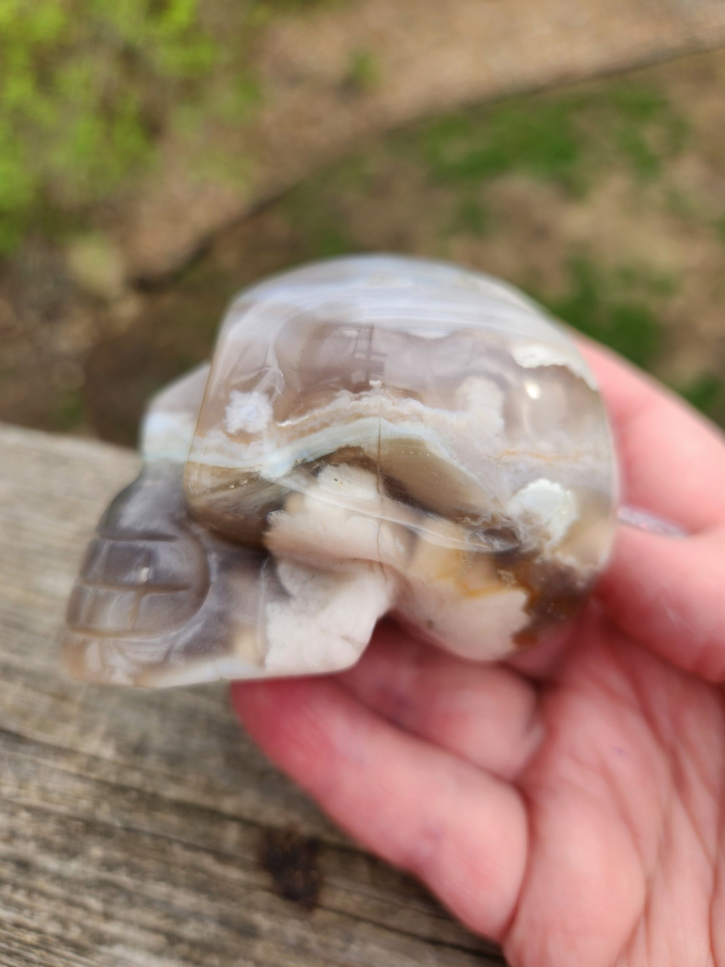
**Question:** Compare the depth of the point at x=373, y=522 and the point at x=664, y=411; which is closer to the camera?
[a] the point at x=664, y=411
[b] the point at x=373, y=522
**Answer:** b

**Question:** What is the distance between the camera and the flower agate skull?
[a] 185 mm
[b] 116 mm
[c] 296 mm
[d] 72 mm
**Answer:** b

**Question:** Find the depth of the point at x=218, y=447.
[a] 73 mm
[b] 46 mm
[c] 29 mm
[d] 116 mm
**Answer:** d

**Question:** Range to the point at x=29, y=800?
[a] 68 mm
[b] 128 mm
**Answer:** b

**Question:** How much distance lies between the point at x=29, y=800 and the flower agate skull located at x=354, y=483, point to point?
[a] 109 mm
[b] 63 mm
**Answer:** b

